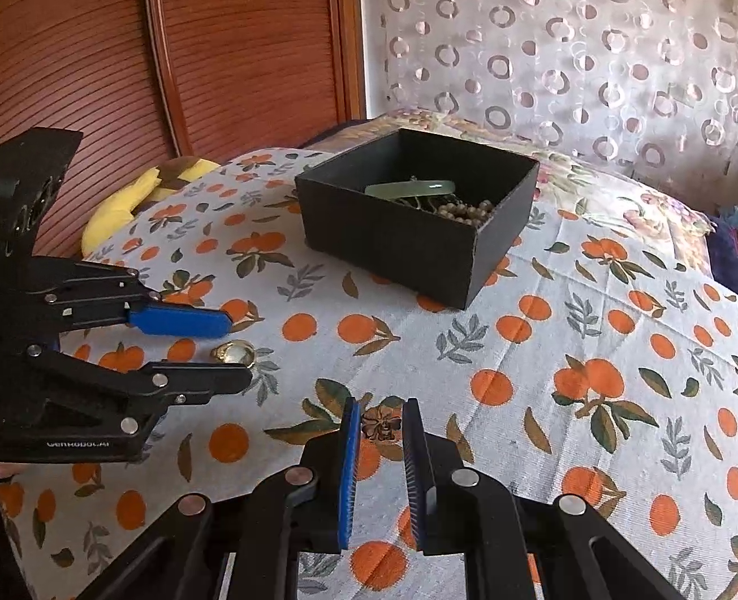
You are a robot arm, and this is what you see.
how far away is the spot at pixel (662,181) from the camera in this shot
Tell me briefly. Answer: Somewhere near 136.2 cm.
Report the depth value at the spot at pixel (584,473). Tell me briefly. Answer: Roughly 12.1 cm from the viewpoint.
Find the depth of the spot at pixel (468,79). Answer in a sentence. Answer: That's 172.1 cm.
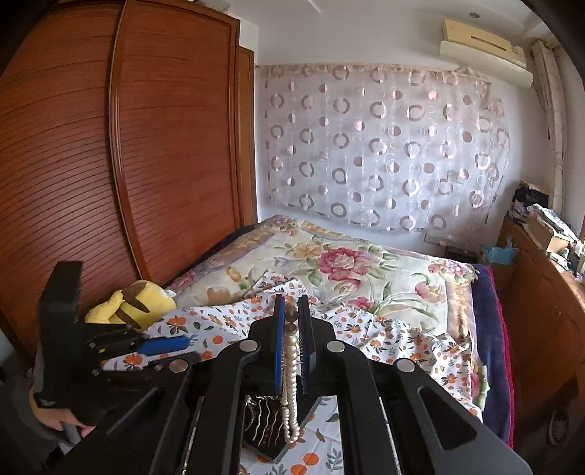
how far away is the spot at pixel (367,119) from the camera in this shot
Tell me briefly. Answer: Somewhere near 160.7 cm.
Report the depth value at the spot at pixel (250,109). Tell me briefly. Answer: Roughly 192.6 cm from the viewpoint.
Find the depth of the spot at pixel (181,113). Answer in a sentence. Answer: That's 81.8 cm.
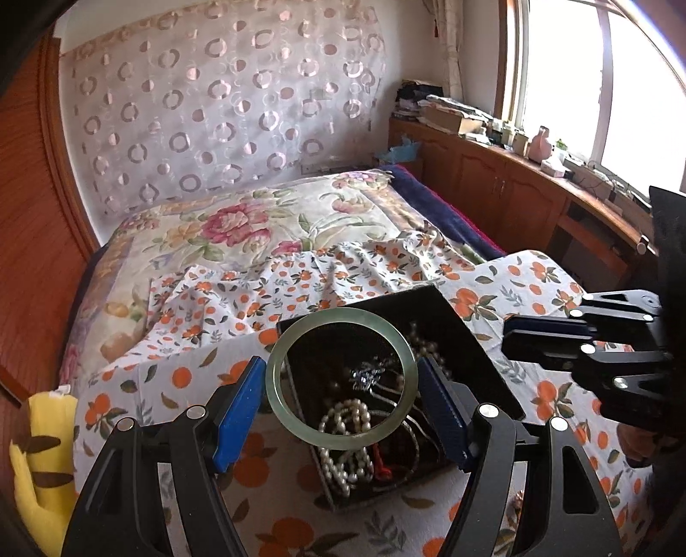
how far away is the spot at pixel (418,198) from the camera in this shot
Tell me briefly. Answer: Somewhere near 108.9 cm.
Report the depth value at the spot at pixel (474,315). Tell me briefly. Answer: Roughly 25.8 cm from the viewpoint.
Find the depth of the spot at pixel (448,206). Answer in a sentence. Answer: That's 102.7 cm.
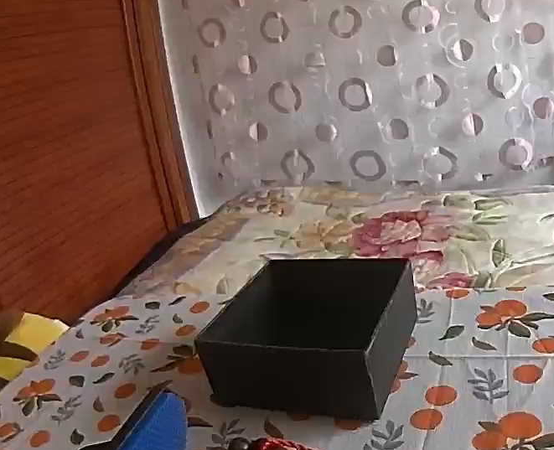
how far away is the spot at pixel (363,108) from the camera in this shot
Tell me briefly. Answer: Somewhere near 221.6 cm.
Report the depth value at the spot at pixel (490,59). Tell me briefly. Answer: Roughly 193.5 cm from the viewpoint.
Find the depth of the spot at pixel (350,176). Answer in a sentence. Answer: That's 234.9 cm.
